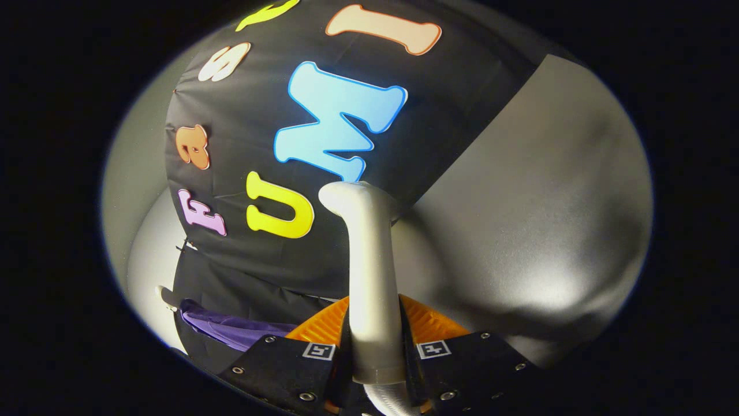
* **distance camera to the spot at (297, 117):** 39.5 centimetres
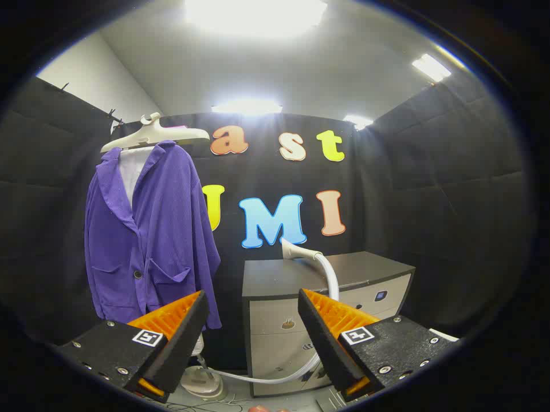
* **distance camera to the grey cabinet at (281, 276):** 49.7 centimetres
